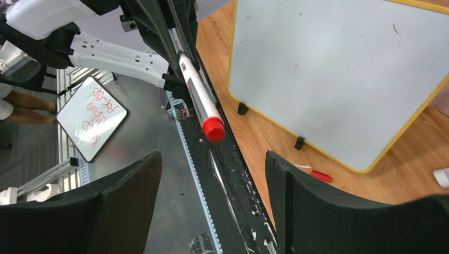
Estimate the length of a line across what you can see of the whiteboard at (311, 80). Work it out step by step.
Actual span ≈ 35.7 cm
Endpoints: (230, 72), (435, 93)
Apparent span = √((435 − 230)² + (93 − 72)²) = 206 px
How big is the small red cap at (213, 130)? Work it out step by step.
Actual span ≈ 1.2 cm
Endpoints: (209, 117), (217, 141)
Apparent span = √((217 − 209)² + (141 − 117)²) = 25 px
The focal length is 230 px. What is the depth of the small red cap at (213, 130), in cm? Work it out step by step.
Distance = focal length × actual span / apparent span = 230 × 1.2 / 25 = 11.0 cm
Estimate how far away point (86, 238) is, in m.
0.066
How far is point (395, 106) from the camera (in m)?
0.327
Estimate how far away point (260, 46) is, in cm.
43.9
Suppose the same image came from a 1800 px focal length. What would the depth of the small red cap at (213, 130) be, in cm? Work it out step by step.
Distance = focal length × actual span / apparent span = 1800 × 1.2 / 25 = 86.4 cm
